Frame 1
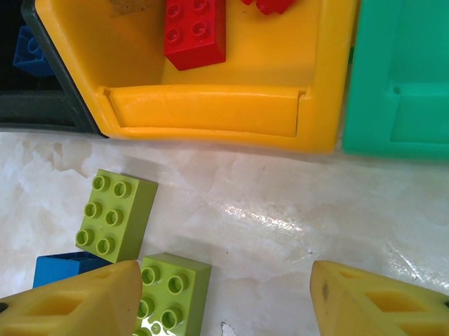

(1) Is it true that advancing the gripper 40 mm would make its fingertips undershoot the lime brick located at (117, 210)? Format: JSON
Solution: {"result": true}
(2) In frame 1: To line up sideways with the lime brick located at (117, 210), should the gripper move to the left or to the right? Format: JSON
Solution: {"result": "left"}
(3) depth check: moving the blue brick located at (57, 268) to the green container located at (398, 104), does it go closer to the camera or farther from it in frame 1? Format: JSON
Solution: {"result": "closer"}
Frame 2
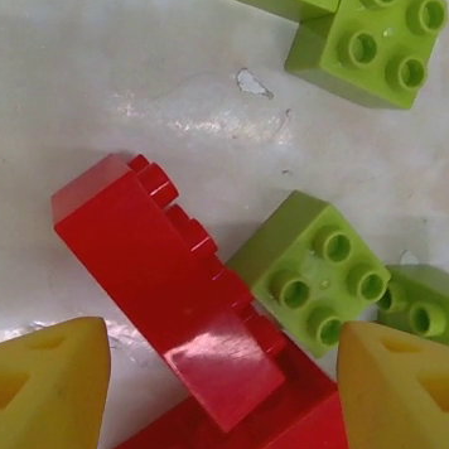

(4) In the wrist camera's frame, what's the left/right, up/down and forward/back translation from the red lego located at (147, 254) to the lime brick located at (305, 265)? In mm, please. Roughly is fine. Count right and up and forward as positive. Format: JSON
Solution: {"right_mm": 37, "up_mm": -8, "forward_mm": 28}
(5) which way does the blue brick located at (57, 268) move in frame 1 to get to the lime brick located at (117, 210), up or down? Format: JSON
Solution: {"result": "up"}
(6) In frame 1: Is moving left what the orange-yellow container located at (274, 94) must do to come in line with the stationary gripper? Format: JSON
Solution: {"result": true}
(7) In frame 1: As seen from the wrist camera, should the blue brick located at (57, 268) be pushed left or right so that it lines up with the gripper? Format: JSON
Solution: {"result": "right"}
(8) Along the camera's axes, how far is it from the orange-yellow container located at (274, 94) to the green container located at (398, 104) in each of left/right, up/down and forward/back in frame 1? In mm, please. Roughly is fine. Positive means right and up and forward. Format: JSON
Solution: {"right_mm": 38, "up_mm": -8, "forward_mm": -17}
